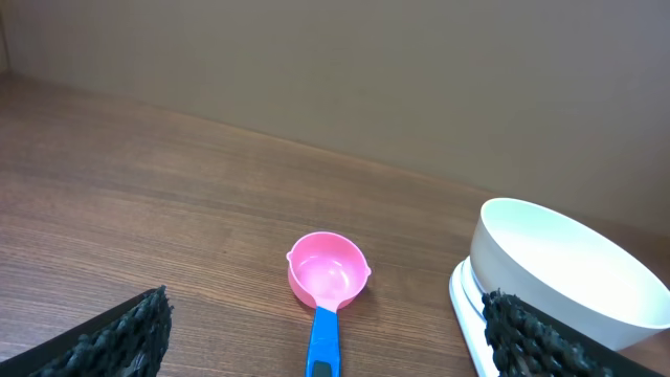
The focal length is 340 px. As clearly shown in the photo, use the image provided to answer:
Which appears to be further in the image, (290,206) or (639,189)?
(639,189)

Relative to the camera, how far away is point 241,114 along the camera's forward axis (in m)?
0.603

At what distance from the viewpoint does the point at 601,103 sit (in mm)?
566

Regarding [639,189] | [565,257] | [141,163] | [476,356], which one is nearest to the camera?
[476,356]

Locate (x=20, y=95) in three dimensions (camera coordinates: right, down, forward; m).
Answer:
(-0.469, -0.140, 0.500)

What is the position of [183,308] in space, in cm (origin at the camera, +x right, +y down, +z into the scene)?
(-12.3, 9.6, 27.3)

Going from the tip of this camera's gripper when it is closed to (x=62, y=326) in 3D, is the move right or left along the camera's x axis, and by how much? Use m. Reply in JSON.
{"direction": "left", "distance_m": 0.191}

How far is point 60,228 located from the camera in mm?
308

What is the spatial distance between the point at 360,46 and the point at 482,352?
1.488 feet

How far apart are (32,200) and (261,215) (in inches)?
8.76

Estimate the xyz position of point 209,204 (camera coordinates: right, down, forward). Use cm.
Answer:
(-14.7, 1.7, 39.7)

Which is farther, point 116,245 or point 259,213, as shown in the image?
point 259,213

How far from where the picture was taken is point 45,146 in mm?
409

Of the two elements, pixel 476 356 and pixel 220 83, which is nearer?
pixel 476 356

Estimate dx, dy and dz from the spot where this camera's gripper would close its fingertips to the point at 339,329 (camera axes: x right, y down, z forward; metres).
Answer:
(0.004, 0.088, 0.200)

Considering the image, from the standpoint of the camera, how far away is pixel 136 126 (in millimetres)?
515

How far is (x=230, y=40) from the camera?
21.34 inches

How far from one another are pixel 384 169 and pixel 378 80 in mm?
156

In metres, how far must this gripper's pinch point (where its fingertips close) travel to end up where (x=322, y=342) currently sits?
0.177

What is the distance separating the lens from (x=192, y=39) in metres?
0.543

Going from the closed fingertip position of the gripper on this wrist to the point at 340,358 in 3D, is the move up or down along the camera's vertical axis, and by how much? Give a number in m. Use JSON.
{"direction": "down", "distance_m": 0.102}

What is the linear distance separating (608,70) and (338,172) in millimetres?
464

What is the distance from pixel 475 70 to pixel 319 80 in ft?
0.838

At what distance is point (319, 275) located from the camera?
1.080ft

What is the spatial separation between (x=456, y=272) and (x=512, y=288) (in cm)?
9.3

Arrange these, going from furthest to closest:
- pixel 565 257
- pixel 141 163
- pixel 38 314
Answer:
pixel 141 163
pixel 565 257
pixel 38 314

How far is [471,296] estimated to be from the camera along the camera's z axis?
12.83 inches
